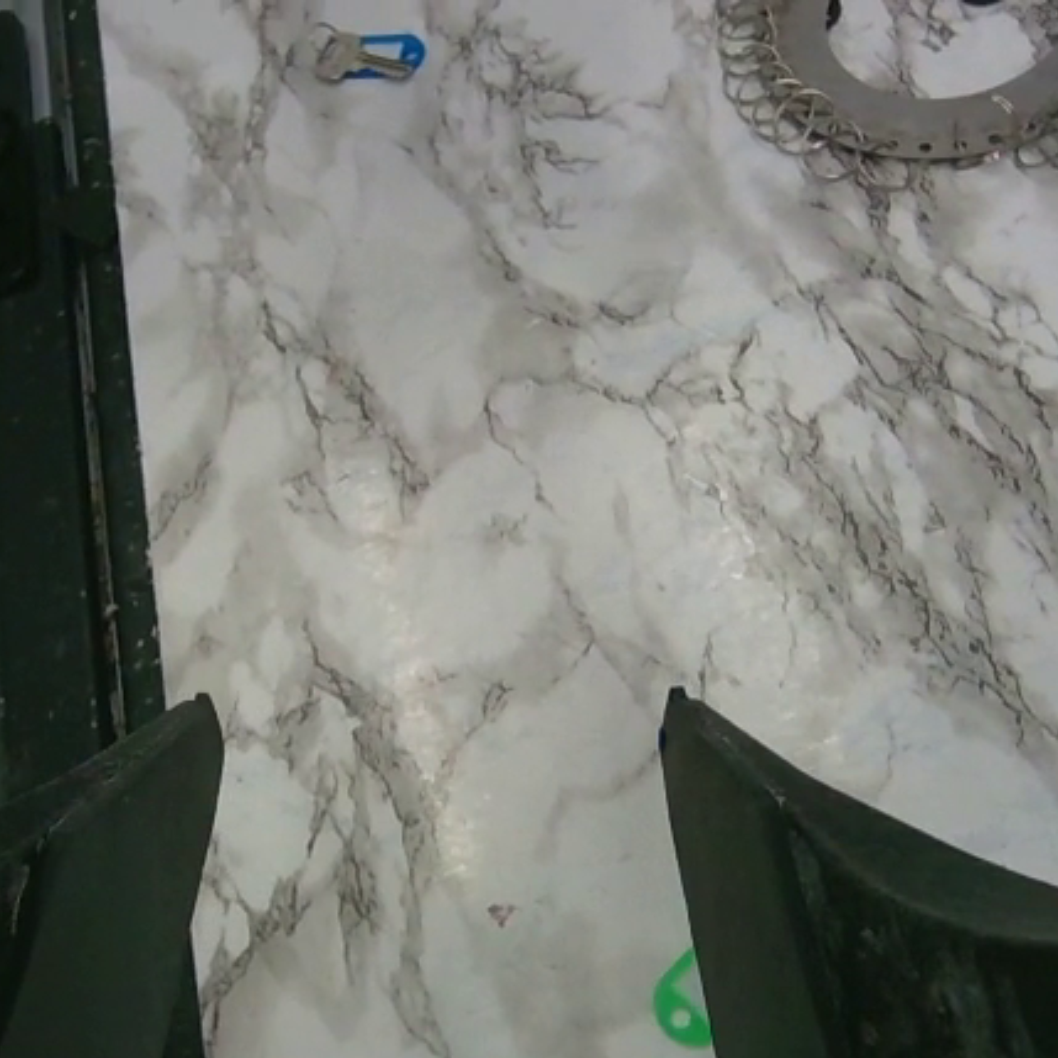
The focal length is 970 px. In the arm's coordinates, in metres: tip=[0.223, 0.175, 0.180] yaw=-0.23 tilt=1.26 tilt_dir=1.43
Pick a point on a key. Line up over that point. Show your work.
Key: at (344, 55)
Where the gripper would land: (604, 854)
Offset right in the picture ≈ -0.100 m
Offset up in the picture ≈ 0.368 m
Picture right, in the arm's axes = (cos(yaw), sin(yaw)) = (cos(-0.23), sin(-0.23)) = (0.974, -0.228)
Picture up, in the arm's axes = (-sin(yaw), cos(yaw)) = (0.228, 0.974)
Move = offset right × picture right + offset up × picture up = -0.100 × (0.974, -0.228) + 0.368 × (0.228, 0.974) = (-0.013, 0.381) m
Target = tip + move = (0.223, 0.175) + (-0.013, 0.381) = (0.210, 0.556) m
Length of the move = √((-0.013)² + 0.381²) = 0.381 m
Lined up to begin with (within 0.02 m)? 0.381 ≥ 0.02, so no
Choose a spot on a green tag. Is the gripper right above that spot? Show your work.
Green tag: at (684, 1022)
Where the gripper would land: (604, 854)
Offset right in the picture ≈ 0.020 m
Offset up in the picture ≈ -0.048 m
Picture right, in the arm's axes = (cos(yaw), sin(yaw)) = (cos(-0.23), sin(-0.23)) = (0.974, -0.228)
Picture up, in the arm's axes = (-sin(yaw), cos(yaw)) = (0.228, 0.974)
Move = offset right × picture right + offset up × picture up = 0.020 × (0.974, -0.228) + (-0.048) × (0.228, 0.974) = (0.009, -0.051) m
Target = tip + move = (0.223, 0.175) + (0.009, -0.051) = (0.232, 0.124) m
Length of the move = √(0.009² + (-0.051)²) = 0.052 m
Lined up (within 0.02 m)? 0.052 ≥ 0.02, so no
